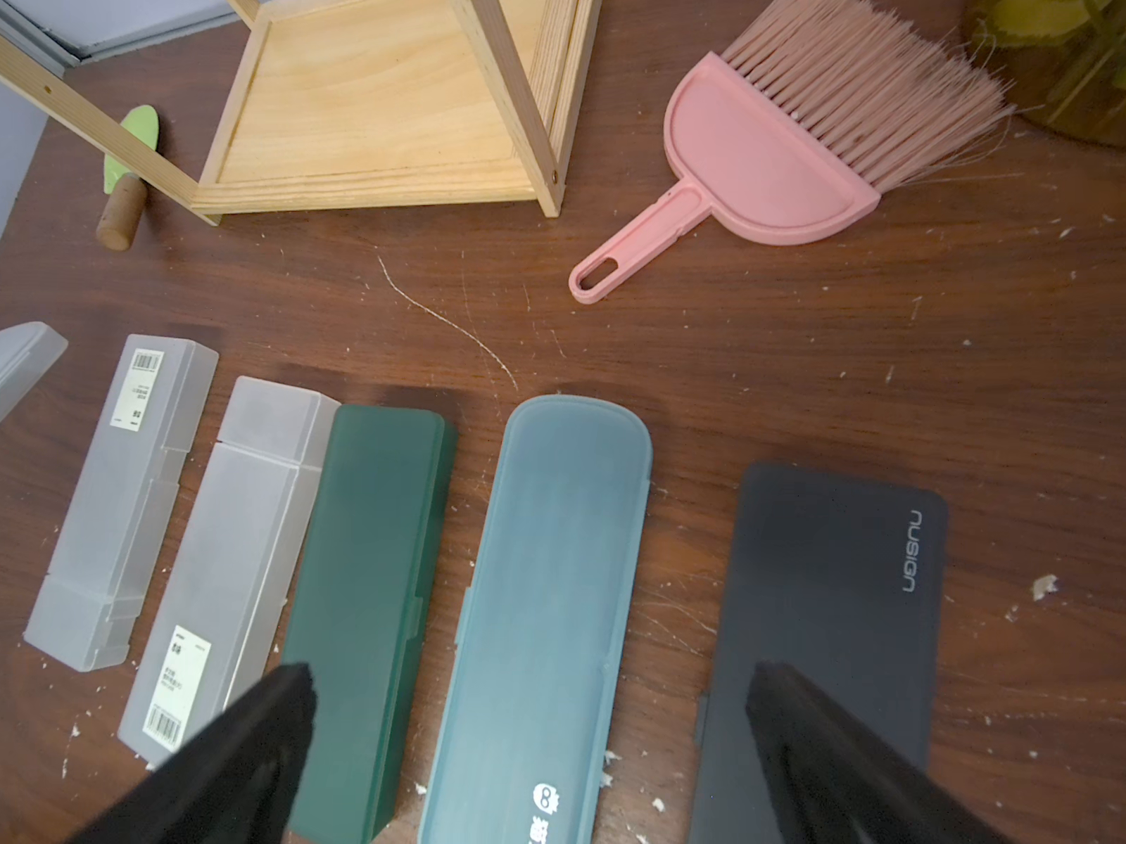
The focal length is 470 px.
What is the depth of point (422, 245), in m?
0.321
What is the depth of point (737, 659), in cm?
18.4
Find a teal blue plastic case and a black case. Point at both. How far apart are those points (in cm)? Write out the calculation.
Teal blue plastic case: at (549, 596), depth ≈ 22.2 cm
Black case: at (830, 605), depth ≈ 17.8 cm
Offset in the image plane ≈ 10.2 cm
Depth offset = 22.2 − 17.8 = 4.4 cm
Straight-line distance = √(offset in the image plane² + depth offset²) = √(10.2² + 4.4²) = 11.1 cm
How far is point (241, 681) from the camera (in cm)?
27.2
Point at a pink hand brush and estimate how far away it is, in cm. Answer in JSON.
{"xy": [835, 107], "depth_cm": 23.8}
